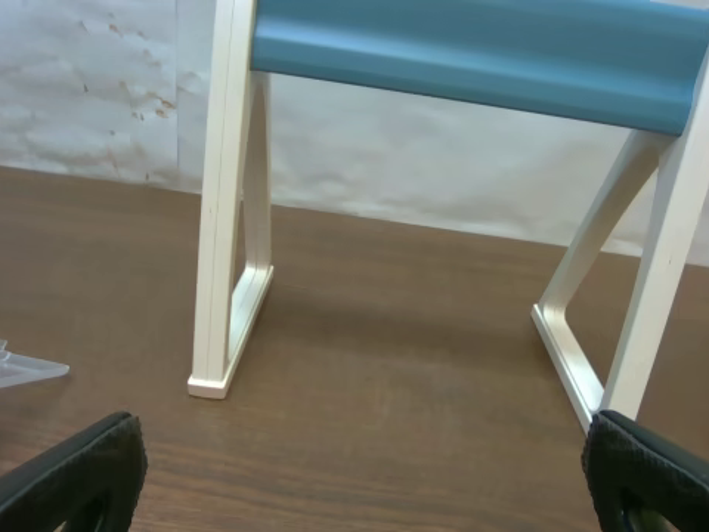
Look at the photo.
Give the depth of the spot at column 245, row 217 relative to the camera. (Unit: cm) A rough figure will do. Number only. 43
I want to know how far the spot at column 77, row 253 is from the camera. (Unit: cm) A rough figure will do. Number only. 47
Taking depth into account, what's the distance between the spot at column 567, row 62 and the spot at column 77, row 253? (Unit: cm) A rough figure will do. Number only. 45
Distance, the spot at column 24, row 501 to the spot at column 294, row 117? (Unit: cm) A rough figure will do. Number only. 56
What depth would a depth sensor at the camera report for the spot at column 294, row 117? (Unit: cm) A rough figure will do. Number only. 58
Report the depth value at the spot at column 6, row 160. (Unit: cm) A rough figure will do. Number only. 62
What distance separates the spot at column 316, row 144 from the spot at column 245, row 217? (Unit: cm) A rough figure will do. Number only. 21
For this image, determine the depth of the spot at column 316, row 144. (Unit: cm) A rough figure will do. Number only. 59
